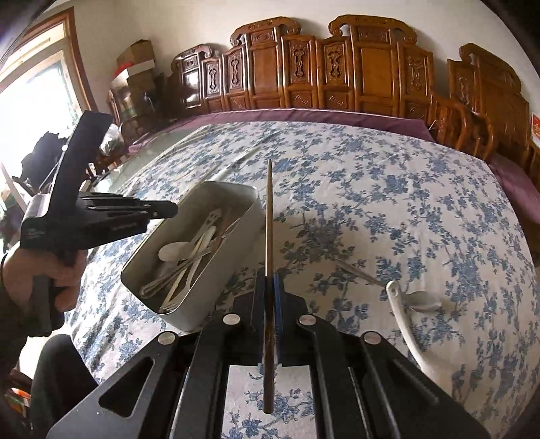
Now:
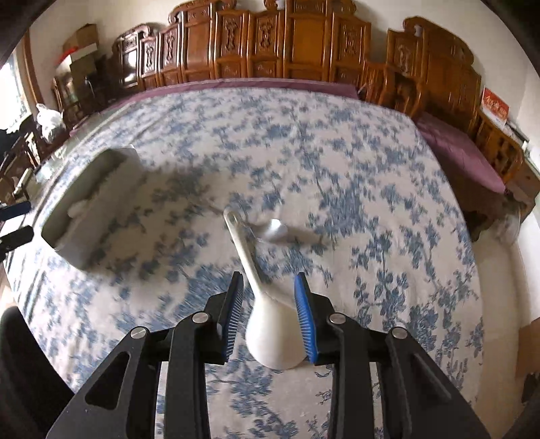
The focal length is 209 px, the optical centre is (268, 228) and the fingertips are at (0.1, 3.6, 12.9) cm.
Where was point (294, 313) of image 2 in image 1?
[448, 377]
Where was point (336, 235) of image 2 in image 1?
[465, 301]
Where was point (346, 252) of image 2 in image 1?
[472, 316]
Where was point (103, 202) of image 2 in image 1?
[224, 254]
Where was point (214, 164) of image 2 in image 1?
[348, 219]
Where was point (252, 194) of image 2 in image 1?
[398, 260]
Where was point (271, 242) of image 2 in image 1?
[421, 312]
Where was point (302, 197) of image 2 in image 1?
[437, 264]
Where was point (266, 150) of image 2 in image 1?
[394, 206]
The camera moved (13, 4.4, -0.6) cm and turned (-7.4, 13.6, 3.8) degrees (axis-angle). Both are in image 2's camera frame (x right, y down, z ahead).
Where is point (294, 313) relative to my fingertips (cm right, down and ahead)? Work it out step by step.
In image 1: (448, 377)
Lens distortion: too large to triangulate
Depth ≈ 15.9 cm
Right of the camera ≈ 2.1 cm
Down from the camera ≈ 6.9 cm
Offset = (right, down, depth) - fingertips = (2.1, 6.9, 15.9) - (0.1, 3.6, 12.9) = (2.0, 3.3, 3.0) cm
Would the fingertips close on that exact spot? no
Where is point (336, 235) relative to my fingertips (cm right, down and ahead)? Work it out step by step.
In image 1: (465, 301)
Lens distortion: too large to triangulate
Depth ≈ 22.9 cm
Right of the camera ≈ 7.8 cm
Down from the camera ≈ 0.8 cm
Offset = (right, down, depth) - fingertips = (7.8, 0.8, 22.9) - (0.1, 3.6, 12.9) = (7.7, -2.8, 10.0) cm
Would the fingertips close on that exact spot? no
